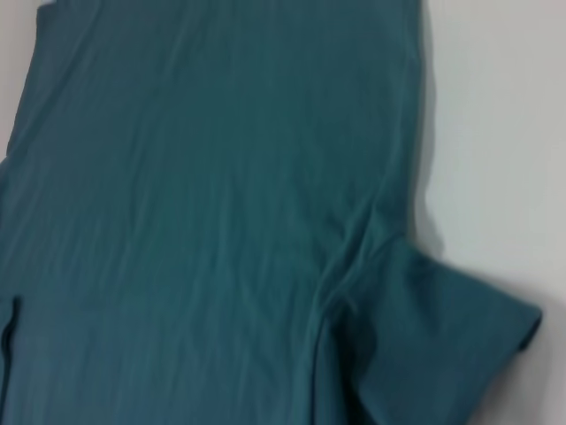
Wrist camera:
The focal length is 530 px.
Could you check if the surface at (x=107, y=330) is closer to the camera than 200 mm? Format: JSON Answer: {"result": false}
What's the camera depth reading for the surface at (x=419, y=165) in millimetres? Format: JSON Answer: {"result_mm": 294}
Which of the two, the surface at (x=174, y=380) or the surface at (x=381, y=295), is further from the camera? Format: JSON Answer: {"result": "surface at (x=174, y=380)"}
